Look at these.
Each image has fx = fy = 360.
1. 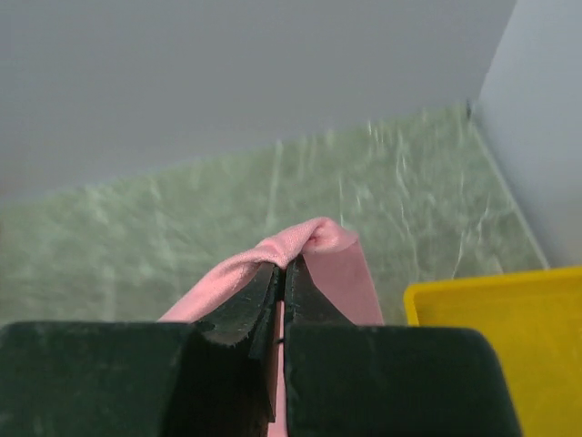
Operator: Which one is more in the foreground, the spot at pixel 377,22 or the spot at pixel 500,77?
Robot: The spot at pixel 377,22
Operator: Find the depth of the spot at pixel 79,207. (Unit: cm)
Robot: 63.8cm
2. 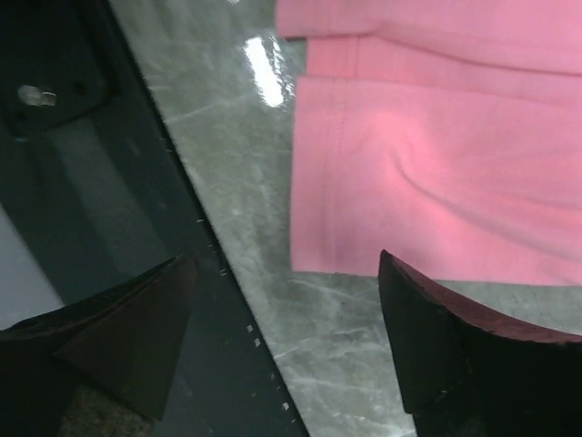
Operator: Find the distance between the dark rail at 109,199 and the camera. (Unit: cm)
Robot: 20.5cm
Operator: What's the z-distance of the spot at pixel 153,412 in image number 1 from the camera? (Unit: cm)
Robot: 2.9cm
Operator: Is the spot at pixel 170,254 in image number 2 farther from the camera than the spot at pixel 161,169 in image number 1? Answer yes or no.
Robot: No
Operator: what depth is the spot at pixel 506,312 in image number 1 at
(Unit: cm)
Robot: 46.4cm
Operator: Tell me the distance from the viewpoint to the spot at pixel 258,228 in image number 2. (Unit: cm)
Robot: 19.8cm
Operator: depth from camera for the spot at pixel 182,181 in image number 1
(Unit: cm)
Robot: 63.3cm
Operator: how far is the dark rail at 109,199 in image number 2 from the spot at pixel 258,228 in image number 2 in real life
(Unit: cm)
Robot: 8.9cm
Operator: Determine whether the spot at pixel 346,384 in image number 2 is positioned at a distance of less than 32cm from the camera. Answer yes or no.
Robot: Yes
